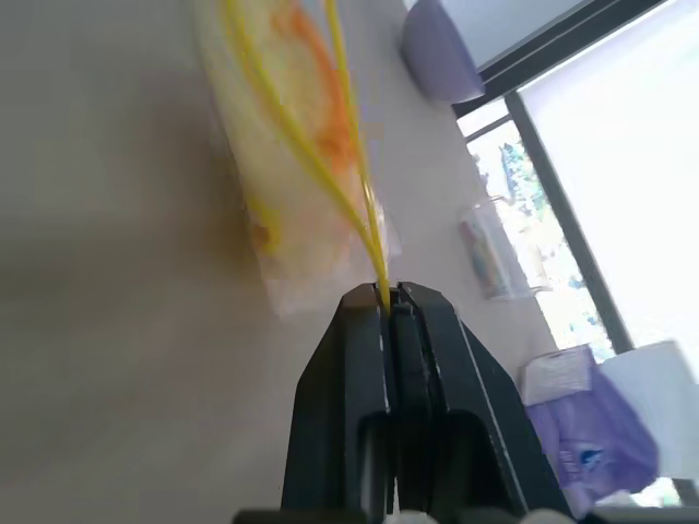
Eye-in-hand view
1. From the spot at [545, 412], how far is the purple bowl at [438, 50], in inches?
14.6 inches
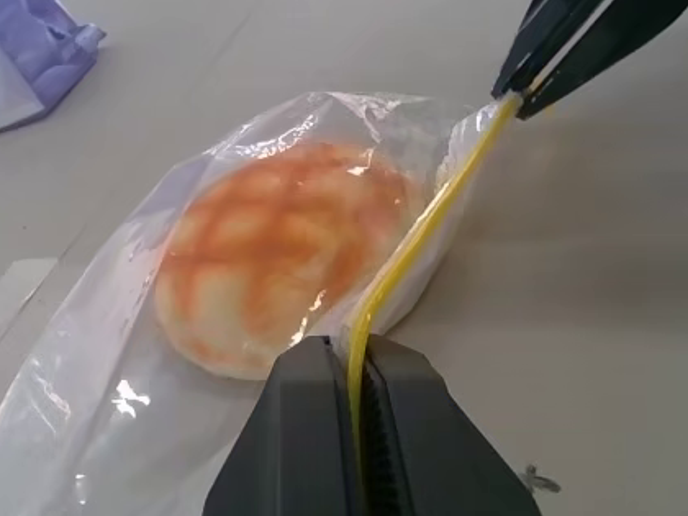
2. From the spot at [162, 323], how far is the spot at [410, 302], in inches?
3.0 inches
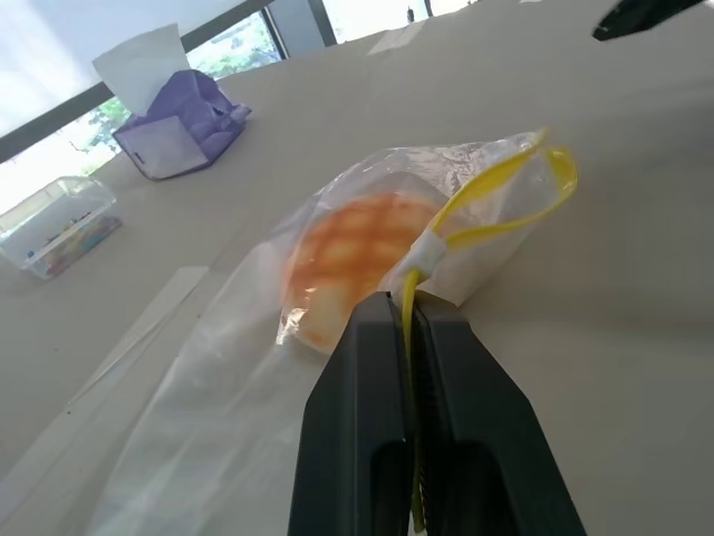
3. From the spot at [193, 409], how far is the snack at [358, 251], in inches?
4.1 inches
